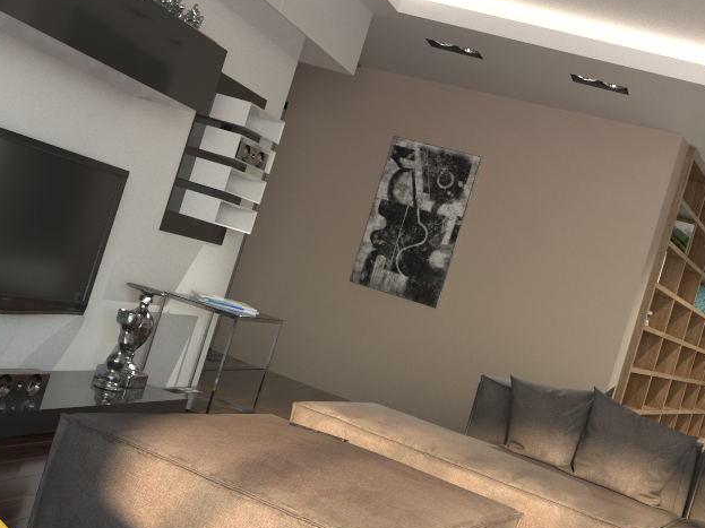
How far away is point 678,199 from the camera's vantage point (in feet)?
22.5

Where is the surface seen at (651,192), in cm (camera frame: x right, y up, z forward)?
(206, 49, 668)

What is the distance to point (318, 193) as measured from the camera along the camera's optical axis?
7926mm

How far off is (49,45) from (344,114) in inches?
164

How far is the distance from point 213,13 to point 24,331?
1861mm

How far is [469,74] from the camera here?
6.92 meters

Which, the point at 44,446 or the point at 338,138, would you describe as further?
the point at 338,138

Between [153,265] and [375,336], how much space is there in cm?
248

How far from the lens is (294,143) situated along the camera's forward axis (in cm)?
810

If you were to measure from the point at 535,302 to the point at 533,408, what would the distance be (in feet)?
9.08

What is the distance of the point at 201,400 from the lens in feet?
19.1

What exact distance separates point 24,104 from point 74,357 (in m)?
1.37

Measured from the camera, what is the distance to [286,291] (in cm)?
794

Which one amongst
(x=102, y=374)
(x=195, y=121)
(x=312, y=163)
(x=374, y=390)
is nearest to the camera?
(x=102, y=374)

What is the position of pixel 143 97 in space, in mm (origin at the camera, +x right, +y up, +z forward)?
(-964, 776, 4800)

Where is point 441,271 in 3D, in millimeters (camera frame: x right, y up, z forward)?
(658, -58, 7302)

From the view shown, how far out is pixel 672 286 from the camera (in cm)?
771

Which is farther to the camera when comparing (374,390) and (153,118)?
(374,390)

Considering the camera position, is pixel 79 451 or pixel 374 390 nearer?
pixel 79 451

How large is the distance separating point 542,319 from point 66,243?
11.7ft

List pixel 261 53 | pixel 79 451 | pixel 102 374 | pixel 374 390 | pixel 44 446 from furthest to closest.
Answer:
pixel 374 390 → pixel 261 53 → pixel 102 374 → pixel 44 446 → pixel 79 451

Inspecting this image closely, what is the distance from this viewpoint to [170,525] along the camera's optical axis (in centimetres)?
262

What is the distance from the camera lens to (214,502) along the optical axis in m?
2.58
